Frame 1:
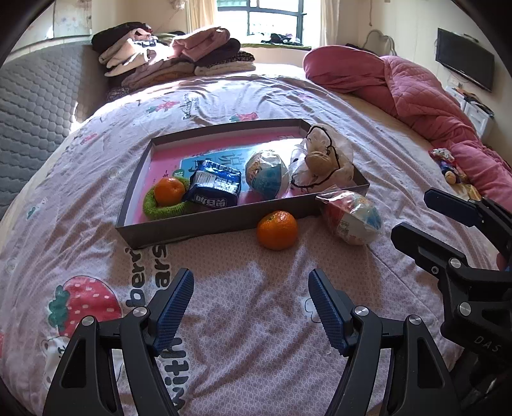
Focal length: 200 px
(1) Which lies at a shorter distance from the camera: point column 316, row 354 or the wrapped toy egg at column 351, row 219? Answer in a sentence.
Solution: Comparing point column 316, row 354 with the wrapped toy egg at column 351, row 219, the nearer to the camera is point column 316, row 354.
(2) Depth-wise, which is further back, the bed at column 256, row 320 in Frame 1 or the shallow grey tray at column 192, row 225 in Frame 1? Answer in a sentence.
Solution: From the camera's viewpoint, the farther of the bed at column 256, row 320 in Frame 1 and the shallow grey tray at column 192, row 225 in Frame 1 is the shallow grey tray.
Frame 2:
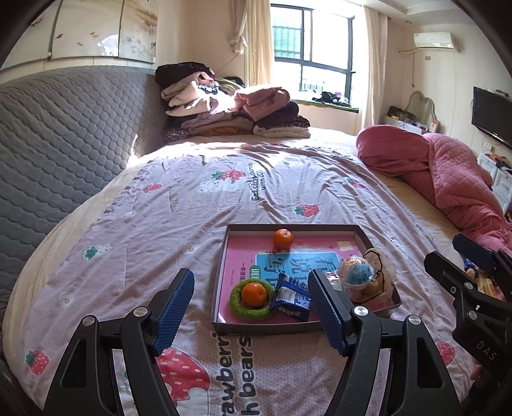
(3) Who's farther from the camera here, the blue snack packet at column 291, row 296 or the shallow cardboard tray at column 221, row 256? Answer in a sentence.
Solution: Given the blue snack packet at column 291, row 296 and the shallow cardboard tray at column 221, row 256, the farther one from the lens is the shallow cardboard tray.
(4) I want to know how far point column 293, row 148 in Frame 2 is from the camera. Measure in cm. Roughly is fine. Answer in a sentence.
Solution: Measured from the camera, point column 293, row 148 in Frame 2 is 87 centimetres away.
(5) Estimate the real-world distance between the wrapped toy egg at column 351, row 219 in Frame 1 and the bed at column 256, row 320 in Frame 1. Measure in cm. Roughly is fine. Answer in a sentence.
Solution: As the crow flies, the wrapped toy egg at column 351, row 219 in Frame 1 to the bed at column 256, row 320 in Frame 1 is 12 centimetres.
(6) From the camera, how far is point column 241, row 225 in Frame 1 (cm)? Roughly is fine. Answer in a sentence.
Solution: Seen from the camera, point column 241, row 225 in Frame 1 lies at a depth of 21 centimetres.
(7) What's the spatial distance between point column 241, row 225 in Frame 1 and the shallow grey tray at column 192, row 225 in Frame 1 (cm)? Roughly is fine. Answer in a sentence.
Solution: Going straight from point column 241, row 225 in Frame 1 to the shallow grey tray at column 192, row 225 in Frame 1 covers 5 centimetres.
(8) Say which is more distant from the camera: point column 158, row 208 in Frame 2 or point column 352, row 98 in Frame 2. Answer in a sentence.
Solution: Between point column 352, row 98 in Frame 2 and point column 158, row 208 in Frame 2, the one that lies farther from the camera is point column 352, row 98 in Frame 2.
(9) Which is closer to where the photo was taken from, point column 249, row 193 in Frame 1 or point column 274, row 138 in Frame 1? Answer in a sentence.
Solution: The nearer to the camera, of point column 249, row 193 in Frame 1 and point column 274, row 138 in Frame 1, is point column 249, row 193 in Frame 1.
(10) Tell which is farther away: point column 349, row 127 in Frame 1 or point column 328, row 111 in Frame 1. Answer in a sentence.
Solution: Between point column 349, row 127 in Frame 1 and point column 328, row 111 in Frame 1, the more distant from the lens is point column 328, row 111 in Frame 1.
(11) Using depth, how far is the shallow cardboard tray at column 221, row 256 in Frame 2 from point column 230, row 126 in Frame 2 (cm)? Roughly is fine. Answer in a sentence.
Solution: The Euclidean distance from the shallow cardboard tray at column 221, row 256 in Frame 2 to point column 230, row 126 in Frame 2 measures 108 centimetres.
